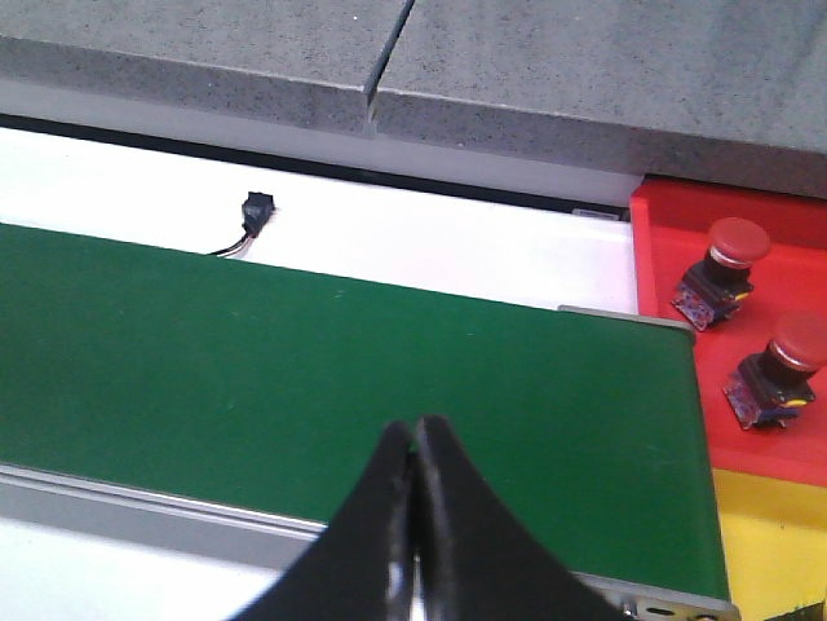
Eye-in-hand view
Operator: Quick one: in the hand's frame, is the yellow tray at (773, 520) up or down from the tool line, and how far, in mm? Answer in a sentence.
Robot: In gripper coordinates, the vertical correction needed to align with the yellow tray at (773, 520) is 172 millimeters down.
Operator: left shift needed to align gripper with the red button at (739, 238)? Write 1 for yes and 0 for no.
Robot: 0
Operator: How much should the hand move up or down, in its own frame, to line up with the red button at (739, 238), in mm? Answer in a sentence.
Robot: The up/down move of the end effector in its own frame that lines it up with the red button at (739, 238) is 38 millimeters down.
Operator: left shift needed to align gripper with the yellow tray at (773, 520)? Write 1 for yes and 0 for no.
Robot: 0
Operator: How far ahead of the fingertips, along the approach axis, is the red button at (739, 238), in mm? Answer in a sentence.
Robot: Counting only the direction the gripper points, the red button at (739, 238) is ahead of the jaw tips by 296 millimeters.
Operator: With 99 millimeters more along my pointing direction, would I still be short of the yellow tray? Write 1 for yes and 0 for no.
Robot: 1
